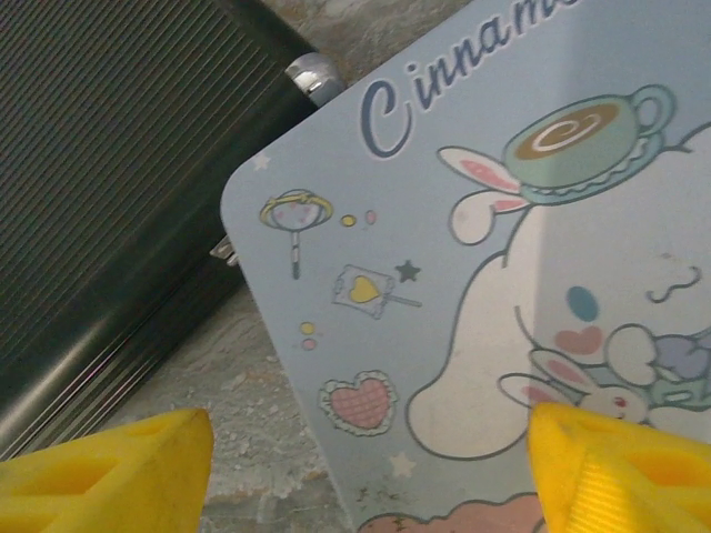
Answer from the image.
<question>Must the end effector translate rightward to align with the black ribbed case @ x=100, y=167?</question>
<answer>no</answer>
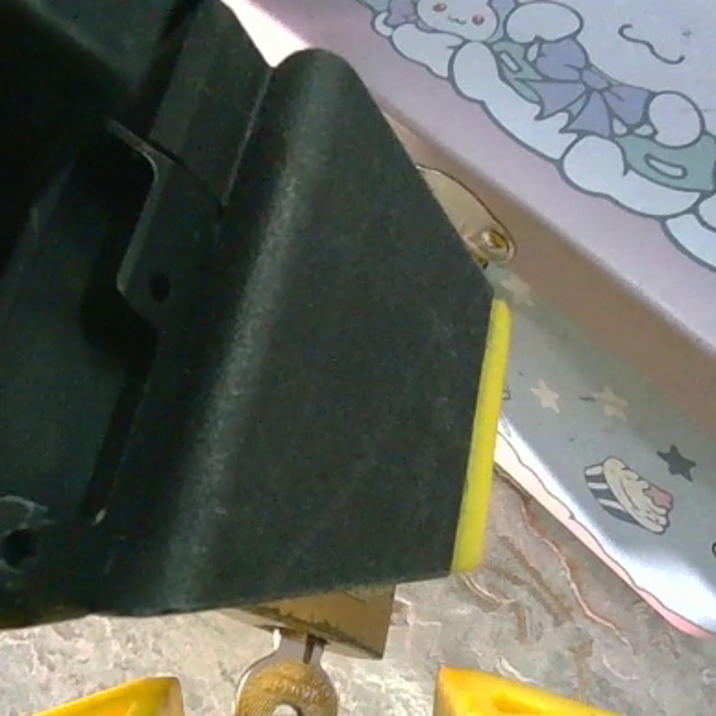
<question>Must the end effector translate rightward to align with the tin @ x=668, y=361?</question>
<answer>yes</answer>
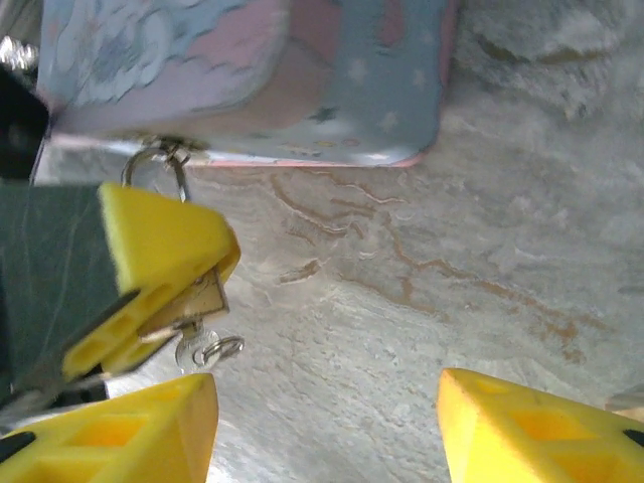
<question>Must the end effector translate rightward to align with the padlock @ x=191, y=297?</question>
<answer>no</answer>
